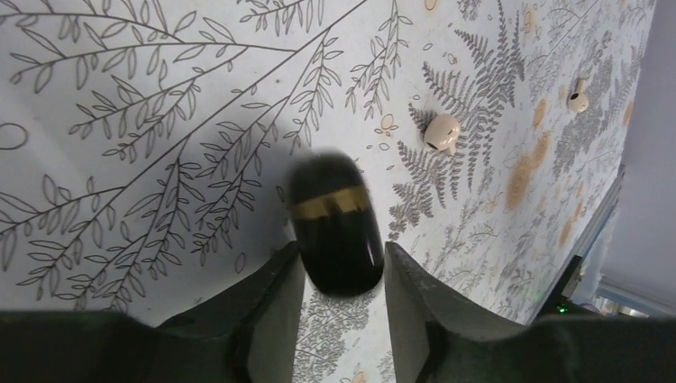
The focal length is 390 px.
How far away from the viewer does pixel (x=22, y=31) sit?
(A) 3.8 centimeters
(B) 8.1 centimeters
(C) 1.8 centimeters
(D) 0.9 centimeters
B
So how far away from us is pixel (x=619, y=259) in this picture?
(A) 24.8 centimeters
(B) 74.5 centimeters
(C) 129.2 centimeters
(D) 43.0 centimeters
B
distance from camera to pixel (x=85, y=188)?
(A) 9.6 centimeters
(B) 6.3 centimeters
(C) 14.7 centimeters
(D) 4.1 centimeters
A
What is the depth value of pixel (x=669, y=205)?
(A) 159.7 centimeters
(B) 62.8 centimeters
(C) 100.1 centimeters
B
